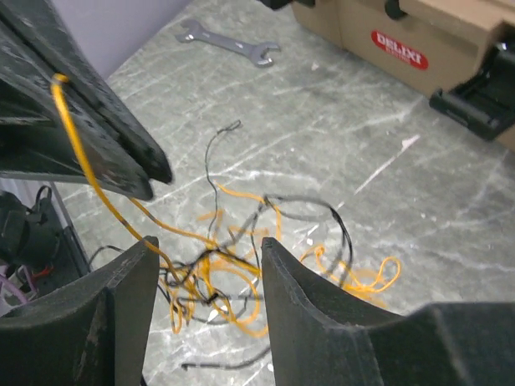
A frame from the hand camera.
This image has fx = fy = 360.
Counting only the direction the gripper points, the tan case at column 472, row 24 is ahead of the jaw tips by 7.2 in.
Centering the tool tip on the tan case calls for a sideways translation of 7.3 in right.
